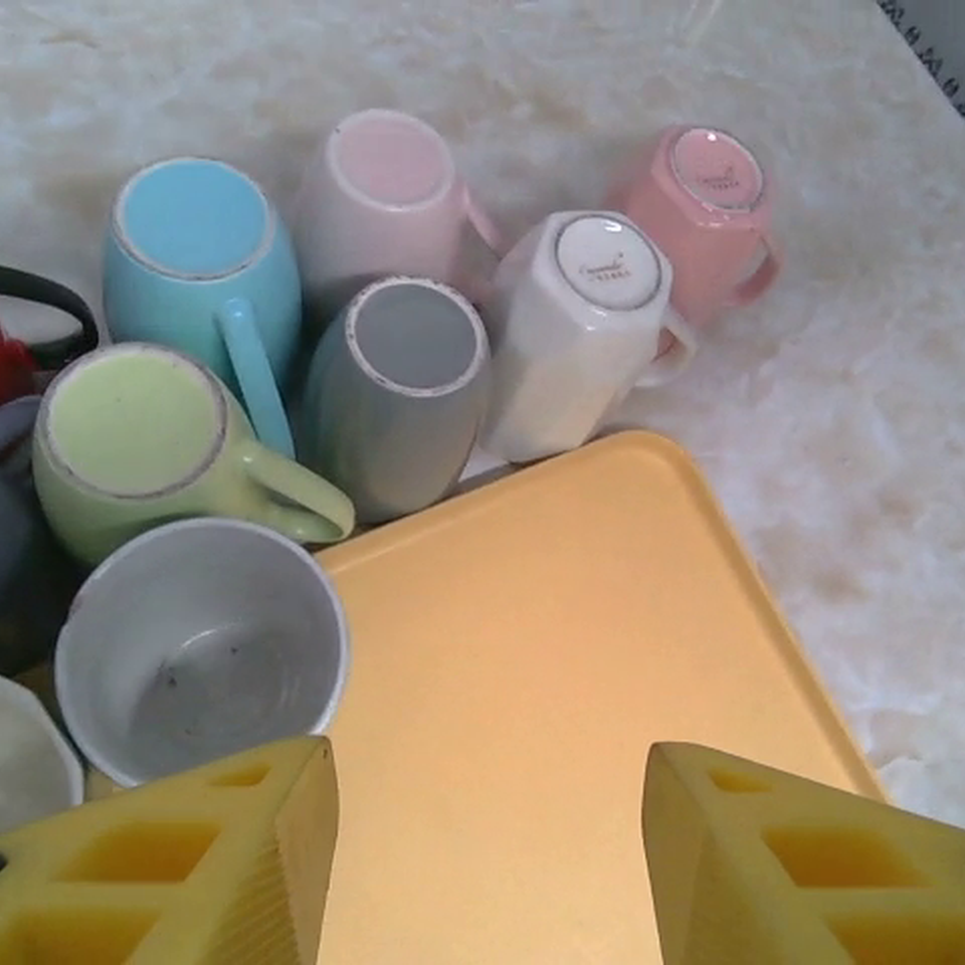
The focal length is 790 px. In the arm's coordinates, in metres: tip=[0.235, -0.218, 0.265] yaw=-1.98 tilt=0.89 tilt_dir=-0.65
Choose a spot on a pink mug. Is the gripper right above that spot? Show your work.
Pink mug: at (696, 196)
Spot straight below the gripper: (311, 809)
Gap right in the image ≈ 0.131 m
Gap up in the image ≈ 0.245 m
Image right, in the arm's axes = (cos(yaw), sin(yaw)) = (cos(-1.98), sin(-1.98)) = (-0.398, -0.917)
Image up, in the arm's axes = (-sin(yaw), cos(yaw)) = (0.917, -0.398)
Move = gap right × image right + gap up × image up = 0.131 × (-0.398, -0.917) + 0.245 × (0.917, -0.398) = (0.173, -0.218) m
Goal = tip + move = (0.235, -0.218) + (0.173, -0.218) = (0.408, -0.436) m
Length of the move = √(0.173² + (-0.218)²) = 0.278 m
Lined up (within 0.02 m)? 0.278 ≥ 0.02, so no
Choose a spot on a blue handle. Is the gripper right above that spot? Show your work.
Blue handle: at (238, 322)
Spot straight below the gripper: (311, 809)
Gap right in the image ≈ -0.048 m
Gap up in the image ≈ 0.162 m
Image right, in the arm's axes = (cos(yaw), sin(yaw)) = (cos(-1.98), sin(-1.98)) = (-0.398, -0.917)
Image up, in the arm's axes = (-sin(yaw), cos(yaw)) = (0.917, -0.398)
Move = gap right × image right + gap up × image up = -0.048 × (-0.398, -0.917) + 0.162 × (0.917, -0.398) = (0.168, -0.020) m
Goal = tip + move = (0.235, -0.218) + (0.168, -0.020) = (0.403, -0.238) m
Length of the move = √(0.168² + (-0.020)²) = 0.169 m
Lined up (within 0.02 m)? 0.169 ≥ 0.02, so no
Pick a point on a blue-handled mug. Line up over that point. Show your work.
Blue-handled mug: at (202, 270)
Spot straight below the gripper: (311, 809)
Gap right in the image ≈ -0.062 m
Gap up in the image ≈ 0.174 m
Image right, in the arm's axes = (cos(yaw), sin(yaw)) = (cos(-1.98), sin(-1.98)) = (-0.398, -0.917)
Image up, in the arm's axes = (-sin(yaw), cos(yaw)) = (0.917, -0.398)
Move = gap right × image right + gap up × image up = -0.062 × (-0.398, -0.917) + 0.174 × (0.917, -0.398) = (0.184, -0.012) m
Goal = tip + move = (0.235, -0.218) + (0.184, -0.012) = (0.419, -0.230) m
Length of the move = √(0.184² + (-0.012)²) = 0.184 m
Lined up before moving (within 0.02 m)? 0.184 ≥ 0.02, so no
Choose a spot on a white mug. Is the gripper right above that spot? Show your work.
White mug: at (575, 312)
Spot straight below the gripper: (311, 809)
Gap right in the image ≈ 0.075 m
Gap up in the image ≈ 0.176 m
Image right, in the arm's axes = (cos(yaw), sin(yaw)) = (cos(-1.98), sin(-1.98)) = (-0.398, -0.917)
Image up, in the arm's axes = (-sin(yaw), cos(yaw)) = (0.917, -0.398)
Move = gap right × image right + gap up × image up = 0.075 × (-0.398, -0.917) + 0.176 × (0.917, -0.398) = (0.132, -0.139) m
Goal = tip + move = (0.235, -0.218) + (0.132, -0.139) = (0.367, -0.357) m
Length of the move = √(0.132² + (-0.139)²) = 0.192 m
Lined up (within 0.02 m)? 0.192 ≥ 0.02, so no
